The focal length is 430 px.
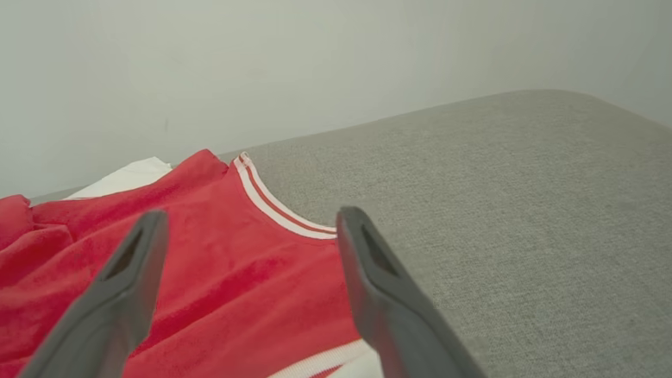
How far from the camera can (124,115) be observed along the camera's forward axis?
0.561 meters

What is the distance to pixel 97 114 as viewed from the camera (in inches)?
21.81

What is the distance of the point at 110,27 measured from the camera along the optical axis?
0.511m

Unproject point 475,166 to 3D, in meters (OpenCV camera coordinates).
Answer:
(0.106, -0.017, 0.343)

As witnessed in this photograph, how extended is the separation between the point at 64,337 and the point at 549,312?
214mm

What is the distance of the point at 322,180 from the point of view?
34.7 cm

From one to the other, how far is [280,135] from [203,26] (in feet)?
0.588

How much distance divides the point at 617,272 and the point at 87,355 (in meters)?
0.252

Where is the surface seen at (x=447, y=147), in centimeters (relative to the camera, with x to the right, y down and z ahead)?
(9.4, -3.6, 38.0)

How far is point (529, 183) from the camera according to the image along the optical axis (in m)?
0.316

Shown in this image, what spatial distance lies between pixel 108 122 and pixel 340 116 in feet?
1.091

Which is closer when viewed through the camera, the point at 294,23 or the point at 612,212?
the point at 612,212

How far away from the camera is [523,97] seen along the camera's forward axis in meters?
0.495

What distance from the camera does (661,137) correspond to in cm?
36.7

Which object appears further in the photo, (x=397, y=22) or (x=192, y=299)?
(x=397, y=22)

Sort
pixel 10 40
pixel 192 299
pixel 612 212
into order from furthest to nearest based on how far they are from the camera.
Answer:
pixel 10 40, pixel 612 212, pixel 192 299

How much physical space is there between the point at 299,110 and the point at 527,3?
324 mm

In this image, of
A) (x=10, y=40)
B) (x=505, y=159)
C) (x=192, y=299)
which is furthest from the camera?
(x=10, y=40)

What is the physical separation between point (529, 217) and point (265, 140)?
40.9 centimetres

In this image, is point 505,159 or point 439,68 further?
point 439,68

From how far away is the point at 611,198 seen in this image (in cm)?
29.1

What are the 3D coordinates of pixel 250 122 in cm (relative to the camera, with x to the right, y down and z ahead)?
(-12.1, -9.7, 59.9)

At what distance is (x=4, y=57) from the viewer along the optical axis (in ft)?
1.636
